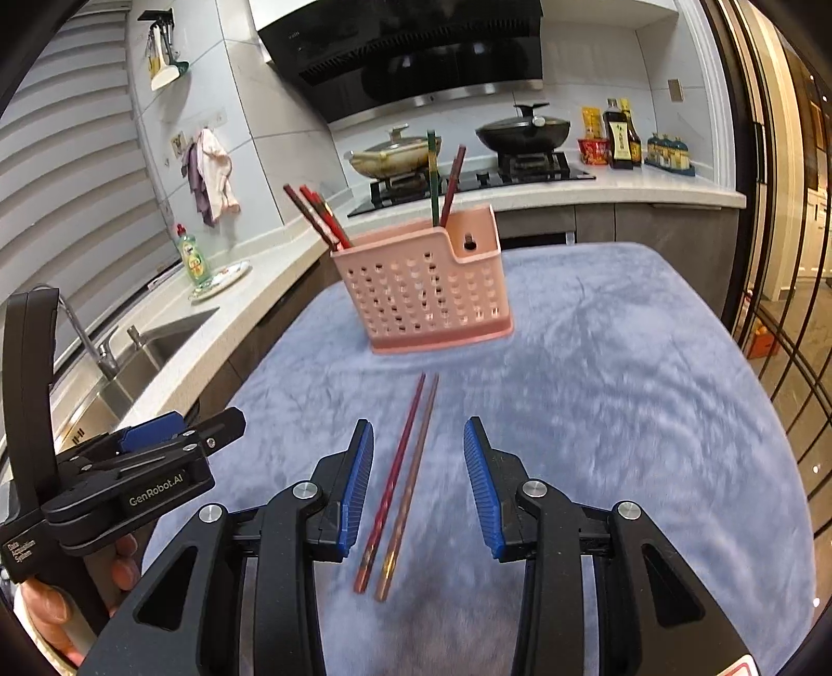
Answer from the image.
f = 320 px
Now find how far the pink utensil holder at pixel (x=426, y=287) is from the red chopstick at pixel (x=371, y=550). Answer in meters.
roughly 0.265 meters
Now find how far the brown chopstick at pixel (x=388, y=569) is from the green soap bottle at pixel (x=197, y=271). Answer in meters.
roughly 1.060 meters
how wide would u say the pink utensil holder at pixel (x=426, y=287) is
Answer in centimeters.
I'd say 17.8 centimeters.
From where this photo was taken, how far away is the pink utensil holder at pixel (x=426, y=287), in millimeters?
I'd say 348 millimeters.
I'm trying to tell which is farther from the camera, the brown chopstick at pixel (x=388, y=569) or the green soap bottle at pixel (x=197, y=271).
The green soap bottle is further.
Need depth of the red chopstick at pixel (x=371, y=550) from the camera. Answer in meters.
Somewhere near 0.210 meters.
